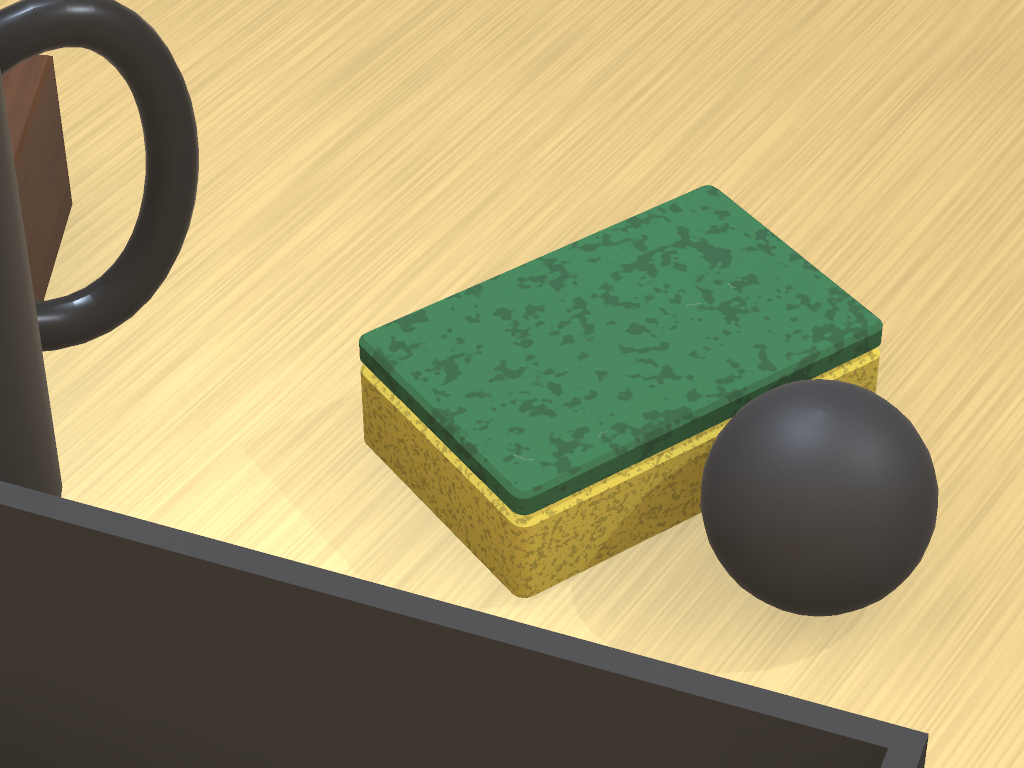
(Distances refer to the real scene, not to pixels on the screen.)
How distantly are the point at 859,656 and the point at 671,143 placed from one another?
159mm

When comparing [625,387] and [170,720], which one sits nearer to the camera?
[170,720]

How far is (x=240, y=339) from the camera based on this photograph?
58.5cm

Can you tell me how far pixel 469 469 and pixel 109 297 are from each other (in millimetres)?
79

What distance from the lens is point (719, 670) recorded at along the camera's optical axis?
51.4 centimetres

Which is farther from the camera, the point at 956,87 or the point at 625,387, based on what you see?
the point at 956,87

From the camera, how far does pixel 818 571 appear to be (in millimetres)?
499

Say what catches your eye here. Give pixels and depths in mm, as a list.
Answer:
- ball (819, 497): 495 mm

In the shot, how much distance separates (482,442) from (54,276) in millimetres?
127

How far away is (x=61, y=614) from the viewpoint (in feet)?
1.477

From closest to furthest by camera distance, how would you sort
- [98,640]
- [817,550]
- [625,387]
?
[98,640]
[817,550]
[625,387]

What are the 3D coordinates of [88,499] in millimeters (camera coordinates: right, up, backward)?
(-81, -22, -549)

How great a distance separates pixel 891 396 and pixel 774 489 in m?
0.080

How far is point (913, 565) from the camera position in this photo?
50.9 centimetres

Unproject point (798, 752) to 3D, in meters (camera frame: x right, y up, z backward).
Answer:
(0.041, -0.053, -0.407)

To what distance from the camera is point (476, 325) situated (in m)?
0.544

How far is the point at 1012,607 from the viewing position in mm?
525

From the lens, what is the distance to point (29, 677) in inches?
18.26
